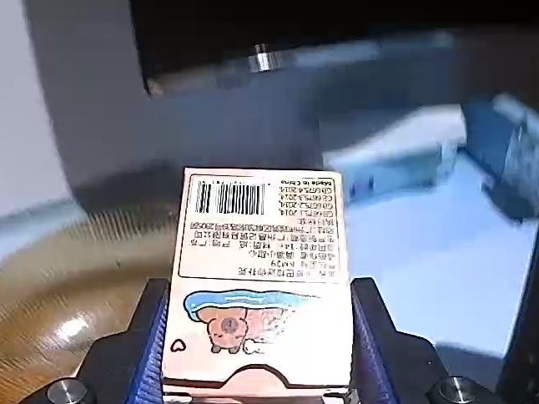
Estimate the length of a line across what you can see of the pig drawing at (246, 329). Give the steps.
Real size ≈ 1.3 cm
Edge pixels: (245, 352), (248, 289)
Size in pixels = sqrt((248 - 245)^2 + (352 - 289)^2) = 63 px
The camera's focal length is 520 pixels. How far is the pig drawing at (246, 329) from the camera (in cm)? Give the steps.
Depth = focal length * real size / size in pixels = 520 * 1.3 / 63 = 10.7 cm
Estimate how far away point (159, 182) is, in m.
0.494
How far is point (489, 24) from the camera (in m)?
0.393
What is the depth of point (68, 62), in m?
0.420
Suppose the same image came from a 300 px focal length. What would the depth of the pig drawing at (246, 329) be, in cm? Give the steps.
Depth = focal length * real size / size in pixels = 300 * 1.3 / 63 = 6.2 cm
